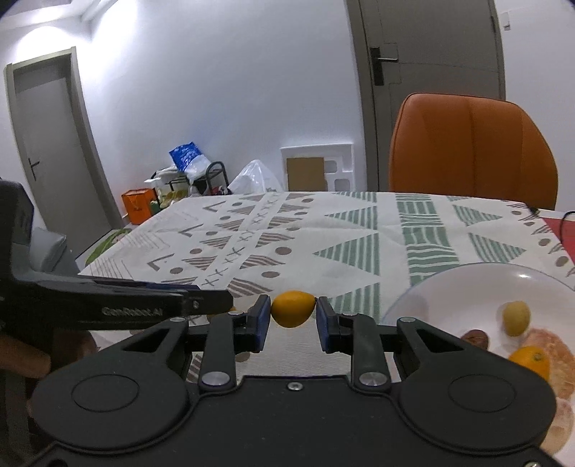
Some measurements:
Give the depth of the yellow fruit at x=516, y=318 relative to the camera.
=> Approximately 14.8 cm.
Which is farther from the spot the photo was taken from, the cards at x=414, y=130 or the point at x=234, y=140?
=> I can't see the cards here.
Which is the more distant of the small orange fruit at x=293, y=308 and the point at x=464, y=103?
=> The point at x=464, y=103.
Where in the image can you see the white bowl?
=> x=449, y=287
